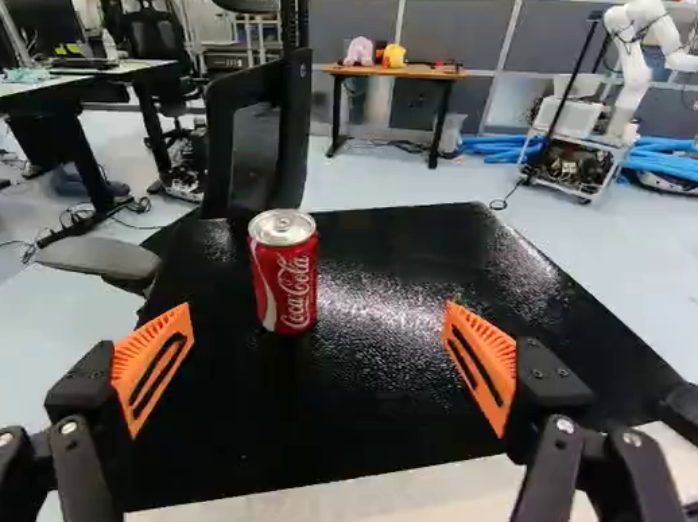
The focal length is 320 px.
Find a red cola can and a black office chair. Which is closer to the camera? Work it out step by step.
Red cola can: pixel (284, 273), depth ≈ 27.4 cm
Black office chair: pixel (256, 135), depth ≈ 59.4 cm
Comparison: 27.4 < 59.4
Closer: red cola can
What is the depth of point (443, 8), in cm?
241.4
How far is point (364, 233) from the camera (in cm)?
45.8
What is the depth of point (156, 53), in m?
2.15
